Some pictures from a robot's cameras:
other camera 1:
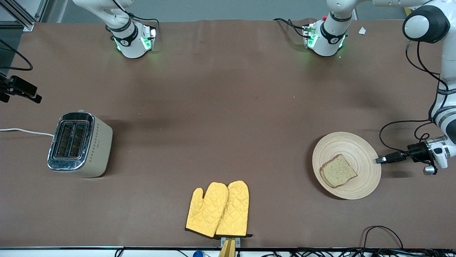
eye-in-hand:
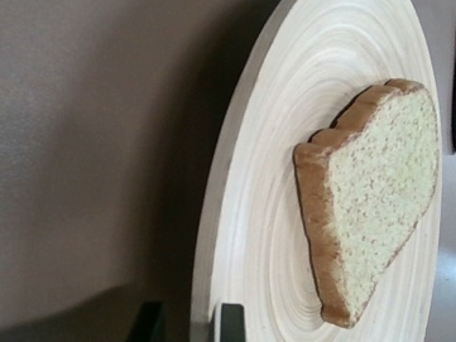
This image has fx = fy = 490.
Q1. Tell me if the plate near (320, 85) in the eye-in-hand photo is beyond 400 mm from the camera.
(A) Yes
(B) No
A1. B

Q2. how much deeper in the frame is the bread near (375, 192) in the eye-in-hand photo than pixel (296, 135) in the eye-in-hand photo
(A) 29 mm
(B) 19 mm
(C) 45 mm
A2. C

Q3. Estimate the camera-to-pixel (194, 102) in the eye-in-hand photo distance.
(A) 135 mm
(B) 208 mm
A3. B

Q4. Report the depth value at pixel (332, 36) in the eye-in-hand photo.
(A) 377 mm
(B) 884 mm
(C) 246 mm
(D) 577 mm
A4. C

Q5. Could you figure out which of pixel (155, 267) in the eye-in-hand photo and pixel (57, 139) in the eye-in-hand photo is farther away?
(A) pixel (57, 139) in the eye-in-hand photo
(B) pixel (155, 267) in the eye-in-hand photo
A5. B

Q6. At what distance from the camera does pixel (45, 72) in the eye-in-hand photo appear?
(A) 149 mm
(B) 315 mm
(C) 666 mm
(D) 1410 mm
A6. A

